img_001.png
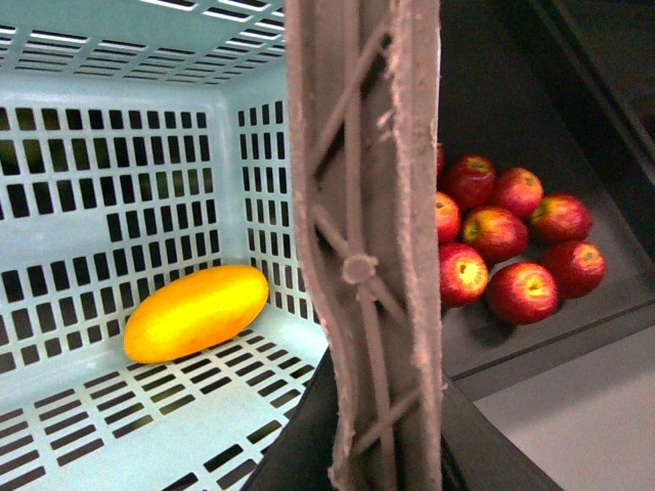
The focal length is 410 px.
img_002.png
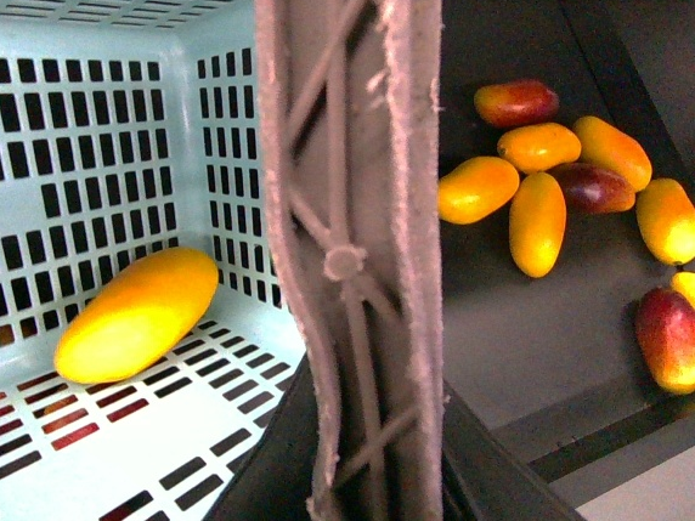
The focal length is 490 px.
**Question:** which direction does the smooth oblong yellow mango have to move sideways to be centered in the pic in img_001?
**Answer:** right

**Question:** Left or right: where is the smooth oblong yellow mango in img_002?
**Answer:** left

